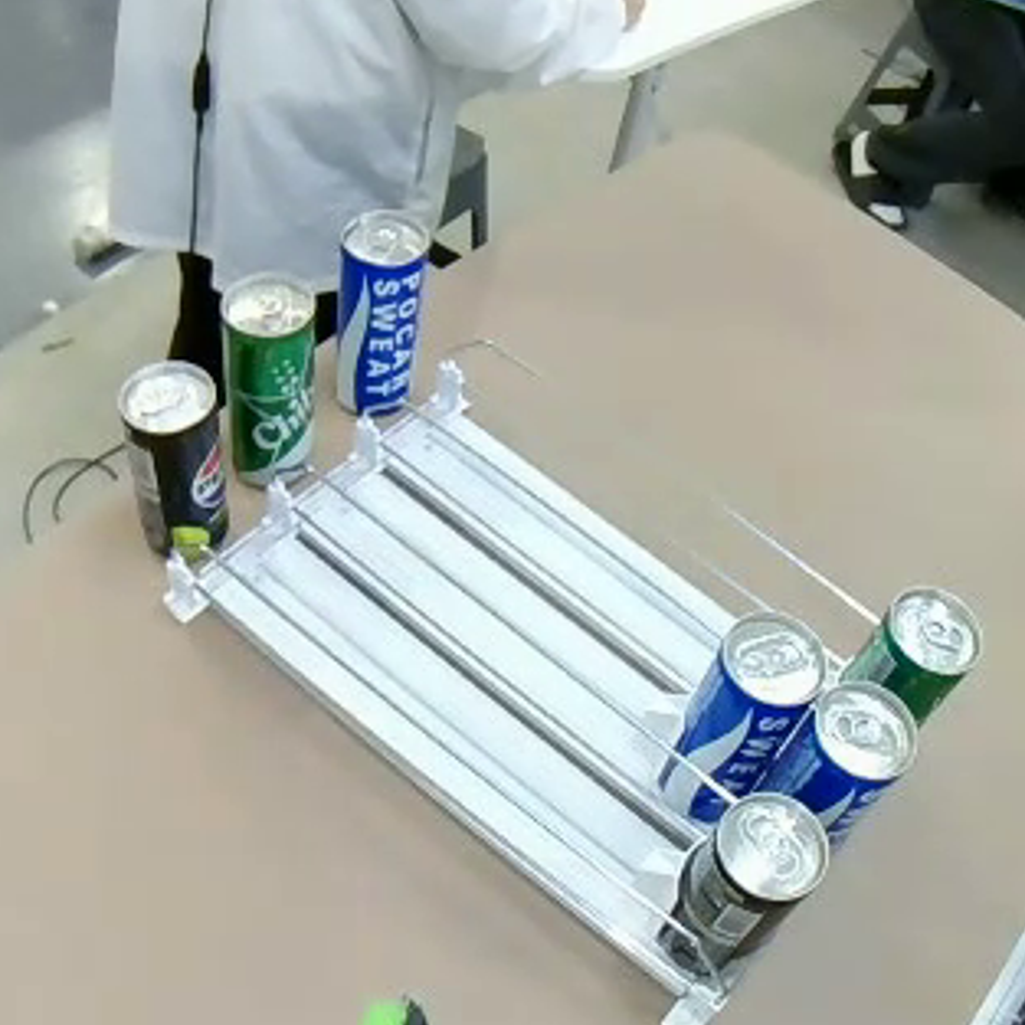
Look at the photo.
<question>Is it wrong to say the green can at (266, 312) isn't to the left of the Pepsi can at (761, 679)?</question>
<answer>yes</answer>
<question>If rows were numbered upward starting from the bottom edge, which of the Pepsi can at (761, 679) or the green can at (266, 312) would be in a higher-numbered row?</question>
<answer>the green can</answer>
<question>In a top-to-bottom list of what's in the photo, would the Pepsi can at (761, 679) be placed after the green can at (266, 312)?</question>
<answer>yes</answer>
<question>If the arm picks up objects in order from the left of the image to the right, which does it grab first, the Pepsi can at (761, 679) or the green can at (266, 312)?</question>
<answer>the green can</answer>
